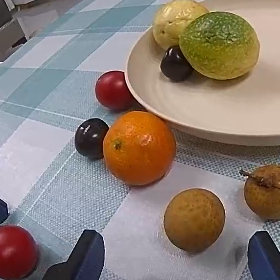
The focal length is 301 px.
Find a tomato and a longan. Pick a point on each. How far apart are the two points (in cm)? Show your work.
Tomato: at (12, 251), depth ≈ 13.5 cm
Longan: at (193, 219), depth ≈ 12.3 cm
Difference in the image plane ≈ 9.5 cm
Depth difference = 13.5 - 12.3 = 1.2 cm
Distance = sqrt(difference in the image plane^2 + depth difference^2) = sqrt(9.5^2 + 1.2^2) = 9.6 cm
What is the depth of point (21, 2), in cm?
261.0
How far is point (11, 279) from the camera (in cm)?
13.7
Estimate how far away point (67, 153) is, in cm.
20.8
